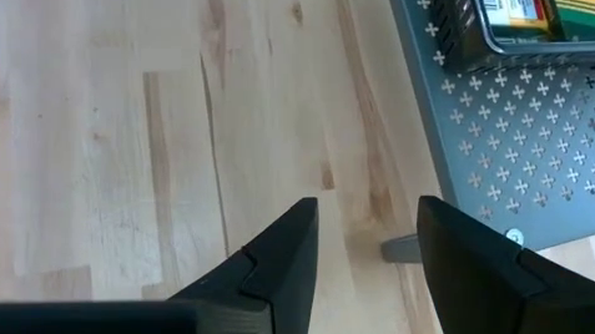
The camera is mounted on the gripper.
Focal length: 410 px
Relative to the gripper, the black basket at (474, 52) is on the right.
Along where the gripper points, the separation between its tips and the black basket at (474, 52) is 3.4 in.
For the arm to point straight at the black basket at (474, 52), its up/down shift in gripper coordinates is 1.3 in up.
